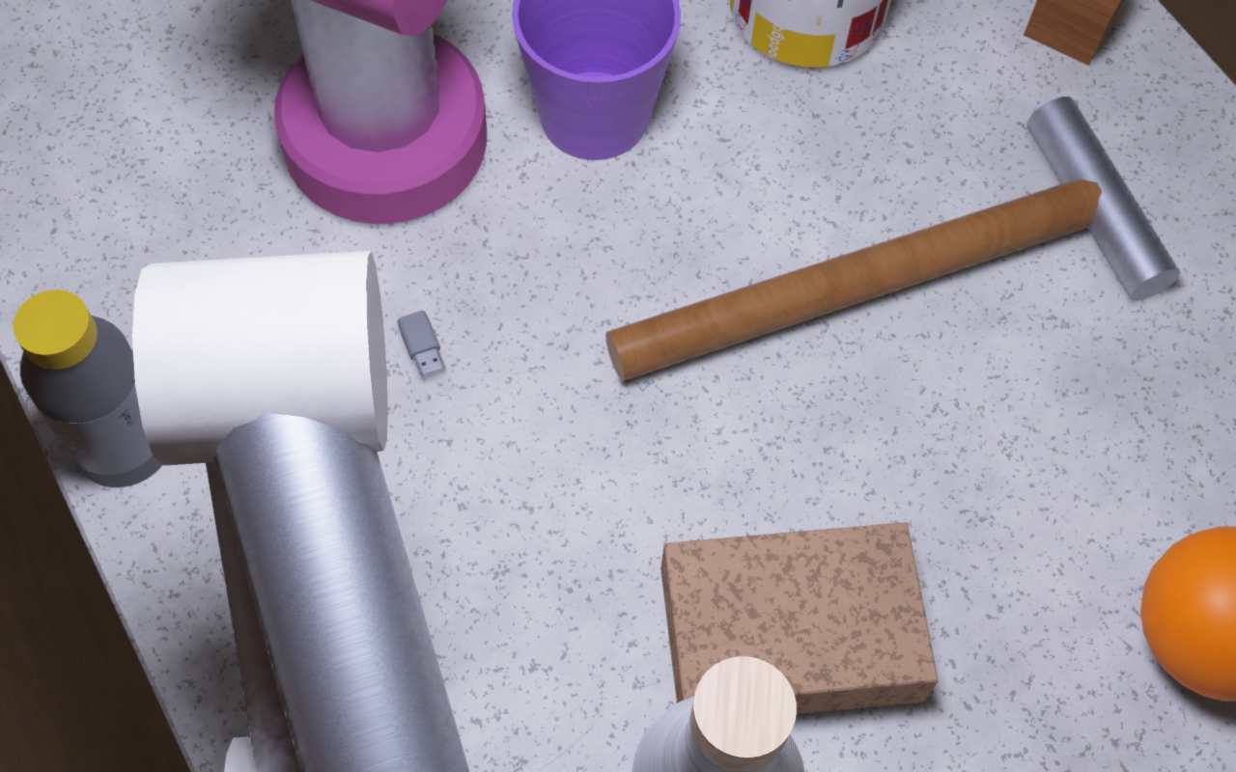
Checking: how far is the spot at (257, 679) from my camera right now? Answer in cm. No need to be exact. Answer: Estimated at 53 cm.
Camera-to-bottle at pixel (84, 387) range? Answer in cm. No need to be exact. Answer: Depth: 66 cm.
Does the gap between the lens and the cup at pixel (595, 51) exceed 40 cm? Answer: yes
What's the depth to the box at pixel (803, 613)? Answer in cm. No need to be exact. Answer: The camera is 69 cm from the box at pixel (803, 613).
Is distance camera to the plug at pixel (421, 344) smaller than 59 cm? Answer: no
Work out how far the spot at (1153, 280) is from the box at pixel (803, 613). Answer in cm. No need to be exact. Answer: Just about 25 cm.
